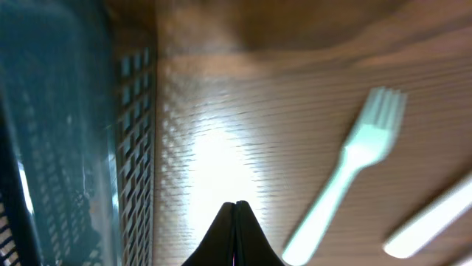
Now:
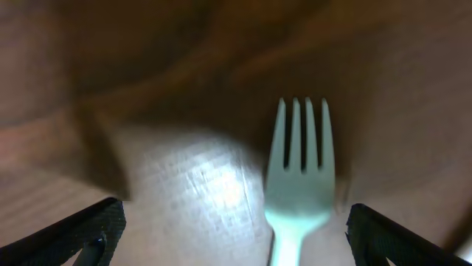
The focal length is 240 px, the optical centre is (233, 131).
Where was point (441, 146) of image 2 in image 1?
[446, 140]
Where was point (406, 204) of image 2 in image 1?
[415, 170]
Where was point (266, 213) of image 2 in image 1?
[341, 152]
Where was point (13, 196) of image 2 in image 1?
[186, 99]
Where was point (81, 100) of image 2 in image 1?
[265, 52]
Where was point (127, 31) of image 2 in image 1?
[314, 22]
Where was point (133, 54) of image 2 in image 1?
[310, 36]
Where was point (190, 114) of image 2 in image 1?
[324, 80]
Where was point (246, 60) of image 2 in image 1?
[368, 59]
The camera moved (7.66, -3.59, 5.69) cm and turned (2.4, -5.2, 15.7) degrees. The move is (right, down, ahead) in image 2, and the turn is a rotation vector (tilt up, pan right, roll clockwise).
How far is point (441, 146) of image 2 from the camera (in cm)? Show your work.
Same point in image 1: (446, 140)
Lens distortion: small
Corrected for the turn = (446, 140) rotated by (-2.4, 5.2, -15.7) degrees = (483, 85)
Parallax in y = 85 - 146 = -61 px
Pixels from centre = 85 - 131 = -46 px
Depth = (focal length · move down - pixels from centre · move ahead) / parallax = (240 · (-3.59) - (-46) · 5.69) / (-61) = (-861.6 - (-261.74)) / (-61) = -599.86 / (-61) = 9.8 cm
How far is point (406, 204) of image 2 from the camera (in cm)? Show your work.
Same point in image 1: (415, 170)
Lens distortion: small
Corrected for the turn = (415, 170) rotated by (-2.4, 5.2, -15.7) degrees = (458, 126)
Parallax in y = 126 - 204 = -78 px
Pixels from centre = 126 - 131 = -5 px
Depth = (focal length · move down - pixels from centre · move ahead) / parallax = (240 · (-3.59) - (-5) · 5.69) / (-78) = (-861.6 - (-28.45)) / (-78) = -833.15 / (-78) = 10.7 cm
